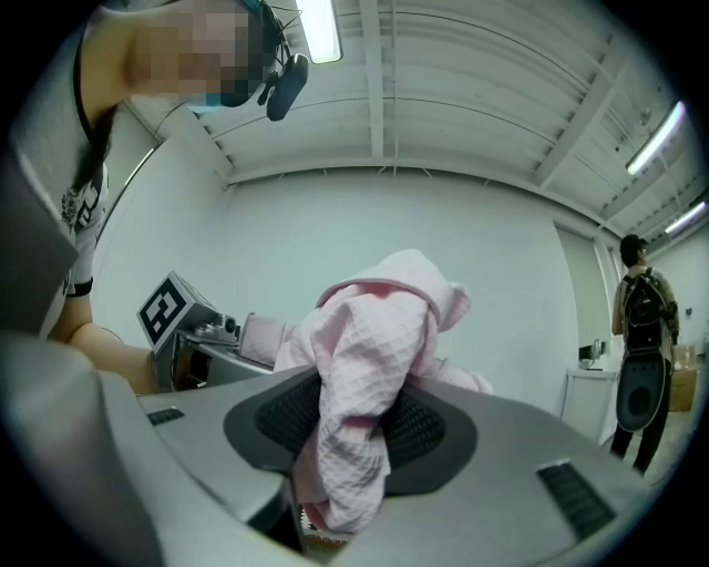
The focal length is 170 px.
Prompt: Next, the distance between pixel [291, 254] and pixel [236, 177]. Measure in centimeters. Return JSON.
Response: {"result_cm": 146.8}

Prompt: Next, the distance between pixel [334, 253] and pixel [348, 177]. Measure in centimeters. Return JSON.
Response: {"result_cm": 92.0}

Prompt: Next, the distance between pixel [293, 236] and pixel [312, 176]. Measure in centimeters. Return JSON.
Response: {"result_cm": 81.3}

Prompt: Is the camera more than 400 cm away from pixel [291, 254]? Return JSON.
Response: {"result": false}

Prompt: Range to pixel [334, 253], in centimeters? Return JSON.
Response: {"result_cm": 142.9}

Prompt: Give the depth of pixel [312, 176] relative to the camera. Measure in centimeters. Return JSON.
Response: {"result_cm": 172.4}

